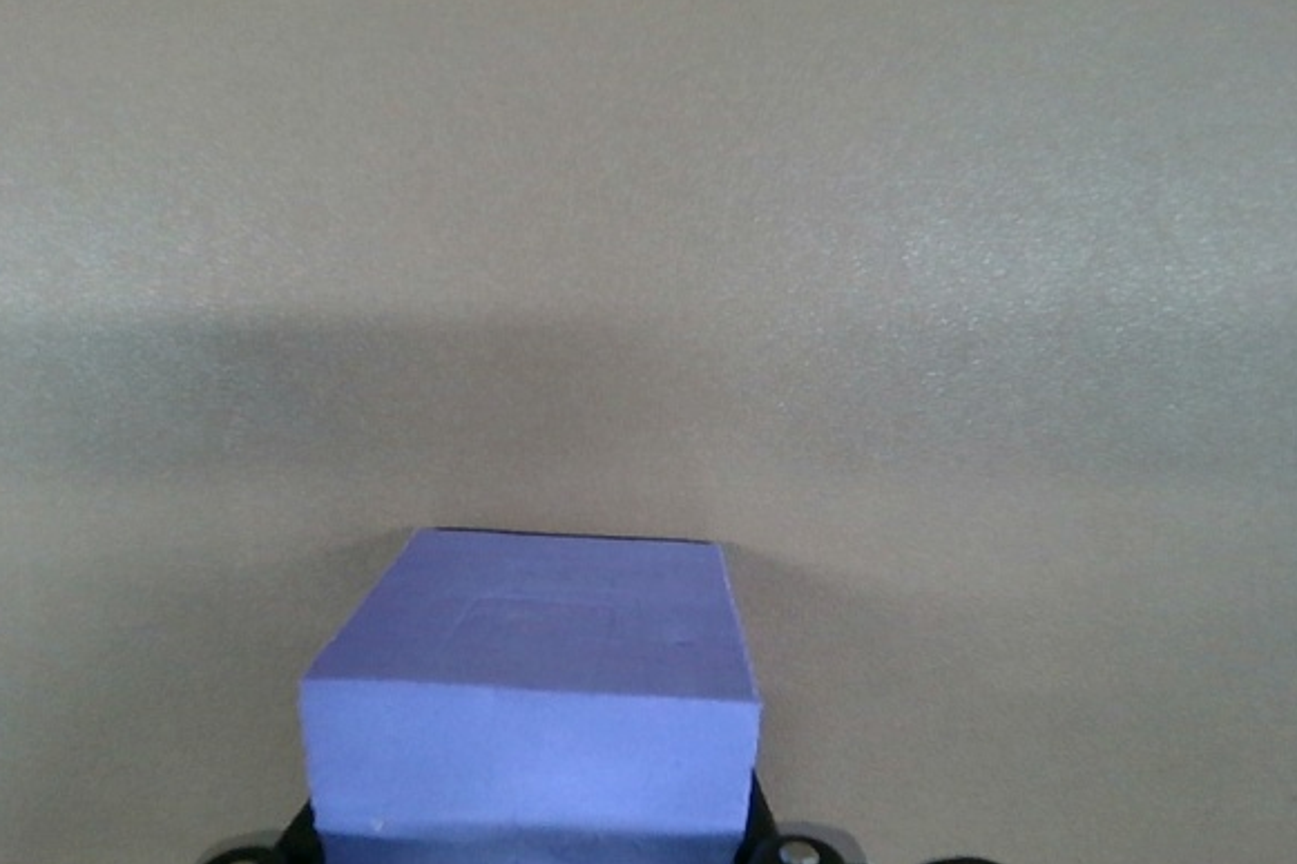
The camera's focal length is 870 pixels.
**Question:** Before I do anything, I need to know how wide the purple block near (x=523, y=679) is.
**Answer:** 5.9 cm.

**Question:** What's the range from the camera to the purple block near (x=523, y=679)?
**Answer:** 11.1 cm.

